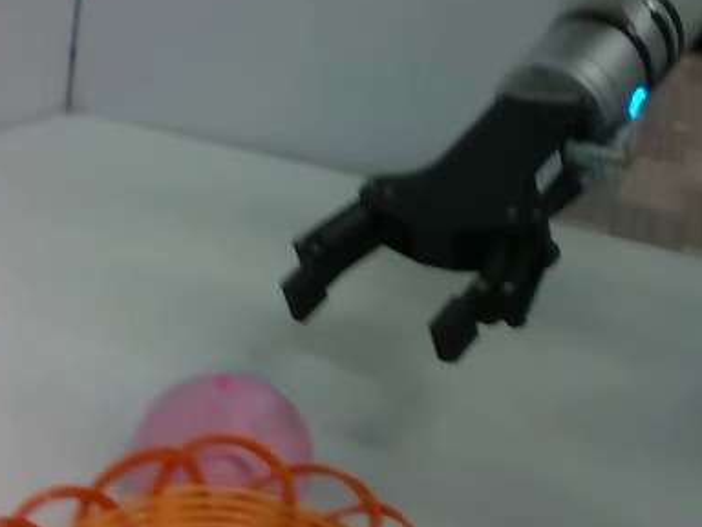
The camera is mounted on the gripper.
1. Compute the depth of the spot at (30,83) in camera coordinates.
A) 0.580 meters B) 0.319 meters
B
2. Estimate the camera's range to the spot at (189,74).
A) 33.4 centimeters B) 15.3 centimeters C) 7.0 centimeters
A
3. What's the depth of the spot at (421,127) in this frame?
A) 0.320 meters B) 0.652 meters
A
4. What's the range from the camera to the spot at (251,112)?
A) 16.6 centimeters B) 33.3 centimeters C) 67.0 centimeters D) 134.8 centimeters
B
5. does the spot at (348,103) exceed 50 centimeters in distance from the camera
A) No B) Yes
A
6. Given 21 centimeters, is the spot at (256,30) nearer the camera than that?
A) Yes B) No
B
